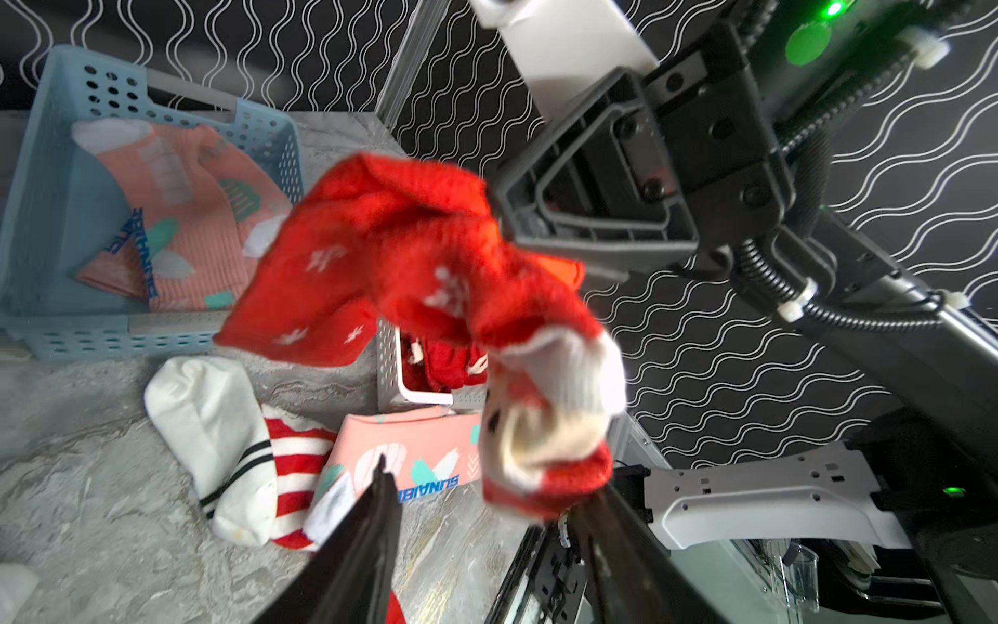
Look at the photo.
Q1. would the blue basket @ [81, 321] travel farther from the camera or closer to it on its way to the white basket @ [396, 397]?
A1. Farther.

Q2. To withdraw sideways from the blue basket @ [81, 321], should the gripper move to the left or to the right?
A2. Right.

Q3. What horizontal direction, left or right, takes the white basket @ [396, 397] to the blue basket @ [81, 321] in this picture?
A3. Left.

